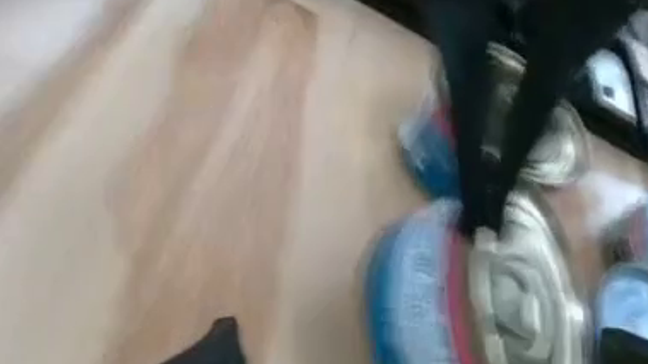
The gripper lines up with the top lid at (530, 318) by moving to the right.
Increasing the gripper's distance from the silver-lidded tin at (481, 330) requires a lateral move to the left.
